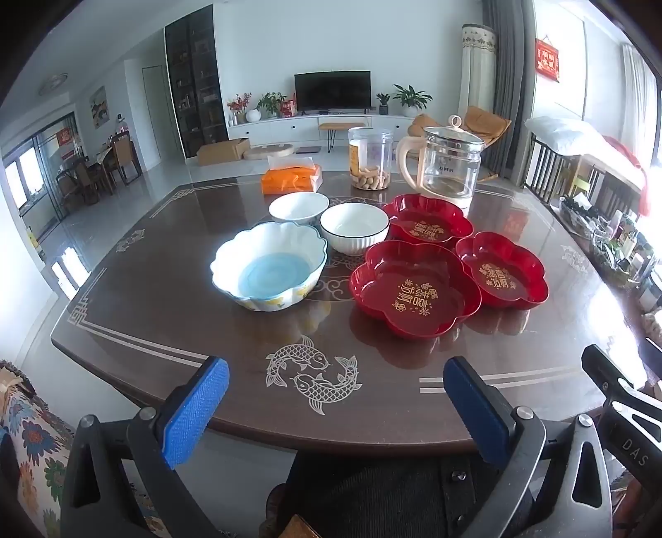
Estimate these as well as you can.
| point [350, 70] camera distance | 81.7 inches |
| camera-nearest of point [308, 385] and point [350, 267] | point [308, 385] |
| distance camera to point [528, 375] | 9.7 inches |
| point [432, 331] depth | 11.9 inches |
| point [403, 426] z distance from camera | 9.0 inches |
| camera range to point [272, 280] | 14.8 inches |
